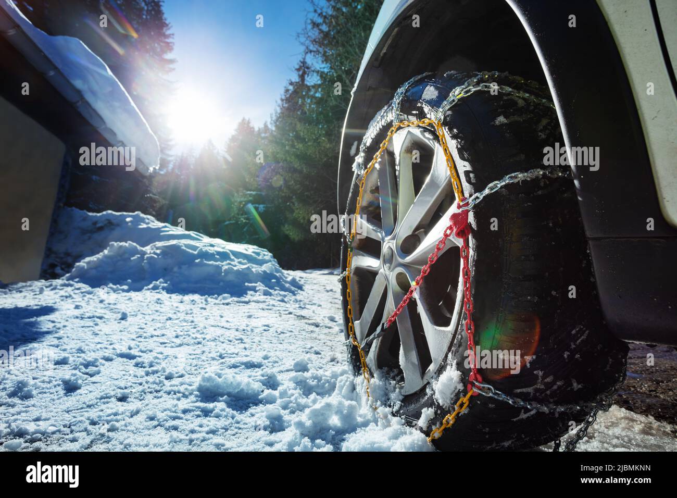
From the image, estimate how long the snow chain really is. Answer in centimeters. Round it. 64 cm
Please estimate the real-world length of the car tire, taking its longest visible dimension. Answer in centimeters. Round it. 56 cm
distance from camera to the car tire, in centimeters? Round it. 65 cm
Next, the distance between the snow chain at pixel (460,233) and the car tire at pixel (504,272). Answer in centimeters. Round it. 10 cm
